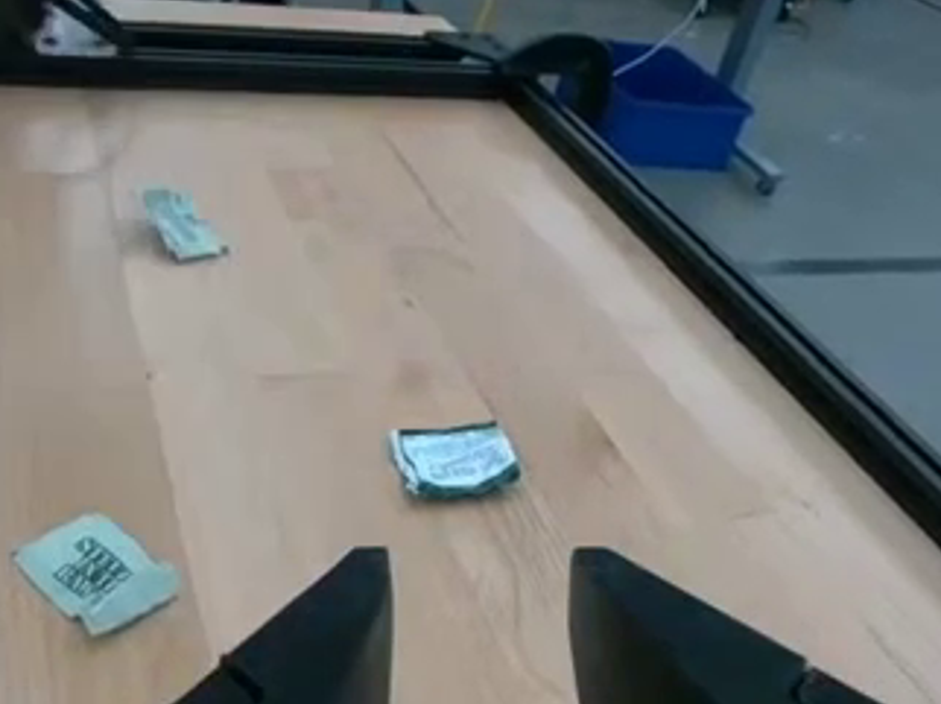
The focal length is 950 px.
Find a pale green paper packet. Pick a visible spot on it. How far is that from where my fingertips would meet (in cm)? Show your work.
Where the fingertips would meet: at (476, 587), depth ≈ 10.9 cm
Pale green paper packet: at (92, 568), depth ≈ 30.6 cm
Forward = object depth − fingertip depth = 30.6 − 10.9 = 19.7 cm
Right of the fingertips ≈ -10.6 cm
Down from the fingertips ≈ 2.8 cm
Distance = √(forward² + right² + down²) = √(19.7² + (-10.6)² + 2.8²) = 22.5 cm
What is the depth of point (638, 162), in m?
2.670
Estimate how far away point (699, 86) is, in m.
2.796
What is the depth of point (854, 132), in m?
3.101
